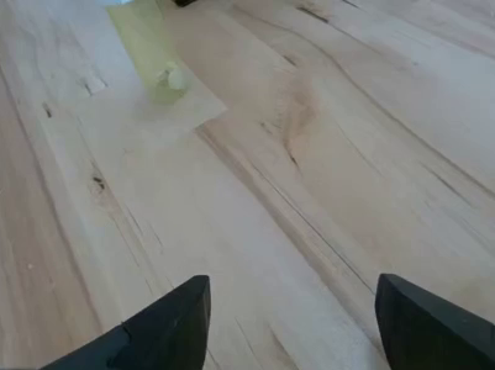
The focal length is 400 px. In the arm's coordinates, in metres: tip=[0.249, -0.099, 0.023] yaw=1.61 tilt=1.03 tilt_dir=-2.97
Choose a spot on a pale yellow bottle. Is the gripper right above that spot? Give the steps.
Pale yellow bottle: at (163, 88)
Going straight down, the gripper lands at: (305, 333)
Gap right in the image ≈ -0.064 m
Gap up in the image ≈ 0.136 m
Image right, in the arm's axes = (cos(yaw), sin(yaw)) = (cos(1.61), sin(1.61)) = (-0.039, 0.999)
Image up, in the arm's axes = (-sin(yaw), cos(yaw)) = (-0.999, -0.039)
Move = gap right × image right + gap up × image up = -0.064 × (-0.039, 0.999) + 0.136 × (-0.999, -0.039) = (-0.133, -0.069) m
Target = tip + move = (0.249, -0.099) + (-0.133, -0.069) = (0.116, -0.168) m
Distance to move = √((-0.133)² + (-0.069)²) = 0.150 m
Lined up (within 0.02 m)? 0.150 ≥ 0.02, so no
